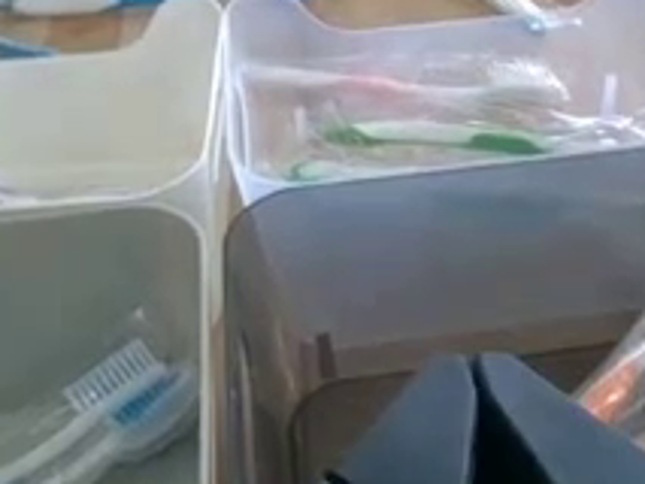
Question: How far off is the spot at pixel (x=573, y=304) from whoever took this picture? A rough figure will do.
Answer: 34 centimetres

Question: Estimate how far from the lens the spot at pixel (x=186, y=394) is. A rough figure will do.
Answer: 31 centimetres

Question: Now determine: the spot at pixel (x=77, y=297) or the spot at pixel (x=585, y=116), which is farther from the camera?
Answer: the spot at pixel (x=585, y=116)

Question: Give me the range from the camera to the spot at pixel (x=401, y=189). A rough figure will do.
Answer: 31 centimetres

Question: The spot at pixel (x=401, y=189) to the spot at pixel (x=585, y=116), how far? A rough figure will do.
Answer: 19 centimetres

